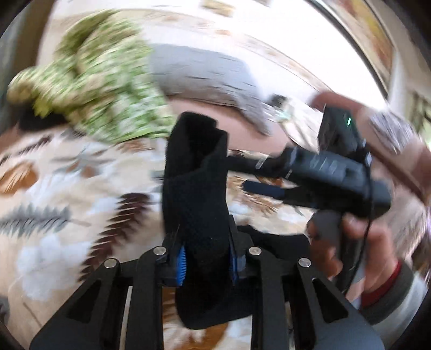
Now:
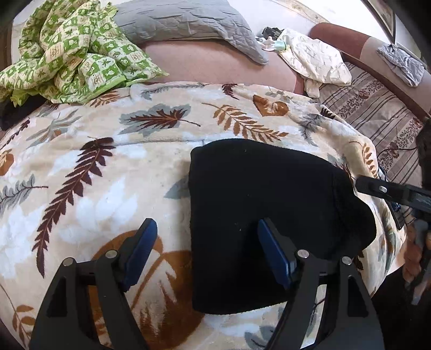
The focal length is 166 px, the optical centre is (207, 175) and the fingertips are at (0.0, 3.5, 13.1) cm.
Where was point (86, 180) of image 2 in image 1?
[130, 229]
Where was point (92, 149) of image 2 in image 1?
[131, 200]
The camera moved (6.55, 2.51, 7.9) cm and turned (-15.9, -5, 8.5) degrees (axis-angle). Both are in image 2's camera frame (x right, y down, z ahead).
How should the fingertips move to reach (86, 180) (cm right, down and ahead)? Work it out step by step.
In image 1: (130, 229)
Lens distortion: too large to triangulate
Estimated depth ≈ 17.1 cm
Right of the camera ≈ -15.3 cm
Down from the camera ≈ 0.6 cm
From the fingertips = (right, down, depth) - fingertips = (-15.3, 0.6, 17.1) - (0.0, 3.5, 13.1) = (-15.3, -2.9, 4.0) cm
Would the fingertips close on that exact spot? no
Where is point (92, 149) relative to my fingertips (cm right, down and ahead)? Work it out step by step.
In image 1: (131, 200)
Lens distortion: too large to triangulate
Estimated depth ≈ 20.6 cm
Right of the camera ≈ -17.4 cm
Down from the camera ≈ -4.0 cm
From the fingertips = (right, down, depth) - fingertips = (-17.4, -4.0, 20.6) - (0.0, 3.5, 13.1) = (-17.4, -7.5, 7.5) cm
Would the fingertips close on that exact spot? no
